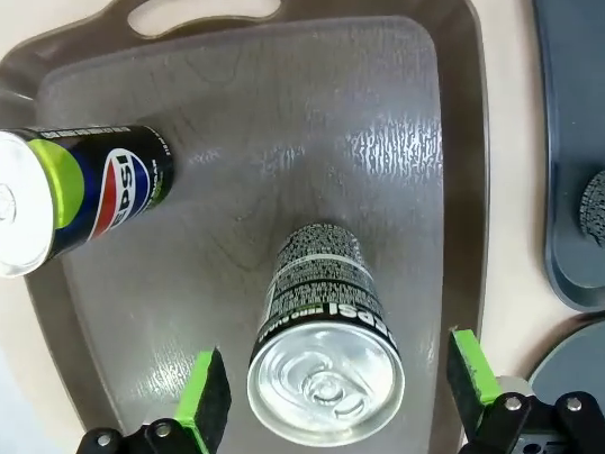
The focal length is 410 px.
Q1. Can you tell if the spot at pixel (373, 171) is closer to the camera than the spot at pixel (282, 284)?
[1] Yes
[2] No
A1. 2

Q2. How far away from the viewer does the brown tray seen at (281, 121) sit?
[1] 0.217 metres
[2] 0.121 metres
A2. 1

Q3. What's the camera's distance to the spot at pixel (477, 303)?
[1] 1.780 metres
[2] 0.442 metres
[3] 0.220 metres
[4] 0.887 metres
A3. 3

Q4. Of the spot at pixel (504, 155) and the spot at pixel (10, 325), which one is farther from the camera?
[1] the spot at pixel (10, 325)
[2] the spot at pixel (504, 155)
A4. 1

Q5. Depth to the spot at pixel (342, 143), please.
[1] 0.219 metres
[2] 0.403 metres
[3] 0.119 metres
A5. 1

Q6. Along the viewing direction, how far away is the spot at pixel (603, 274)?
[1] 0.110 metres
[2] 0.236 metres
[3] 0.051 metres
[4] 0.509 metres
A6. 2

